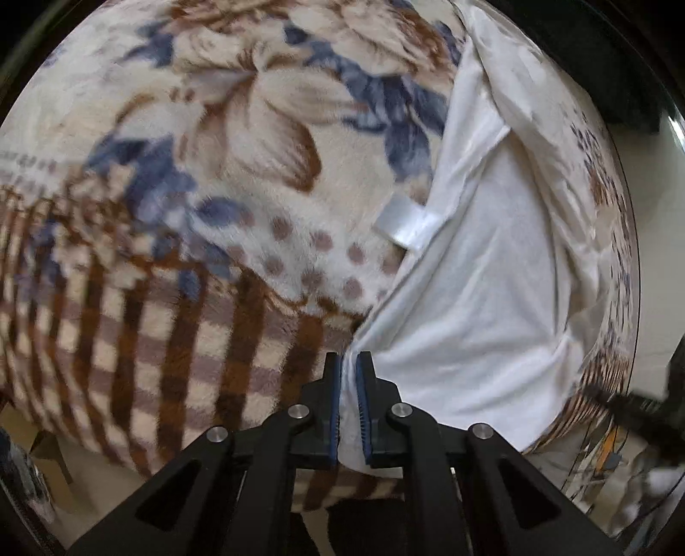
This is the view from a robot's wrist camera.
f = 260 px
Tell me the distance from the camera to the spot at 383,138.
1) 14.2 centimetres
2) 5.5 centimetres
3) 3.4 centimetres
4) 8.8 centimetres
Answer:
1) 14.2 centimetres
Is the spot at 329,452 in excess of 4 centimetres from the lens?
1) No
2) Yes
Answer:
2) Yes
I need to know which of the spot at 327,374 and the spot at 362,217 is farther from the camera.
1) the spot at 362,217
2) the spot at 327,374
Answer:
1) the spot at 362,217
Need depth of the spot at 444,226 from the camera.
1) 27.1 centimetres
2) 14.5 centimetres
3) 50.7 centimetres
Answer:
2) 14.5 centimetres
dist the spot at 383,138 to the spot at 444,226?
1) 6.6 centimetres
2) 9.7 centimetres
Answer:
1) 6.6 centimetres
Next, the distance between the spot at 327,374 and the spot at 383,229.
1) 4.6 centimetres
2) 8.2 centimetres
Answer:
2) 8.2 centimetres
From this vantage point, how far off is the spot at 383,229?
1) 1.7 centimetres
2) 13.9 centimetres
3) 3.4 centimetres
4) 6.9 centimetres
Answer:
2) 13.9 centimetres
Quick one: depth of the spot at 290,314?
1) 26.4 centimetres
2) 12.6 centimetres
Answer:
2) 12.6 centimetres
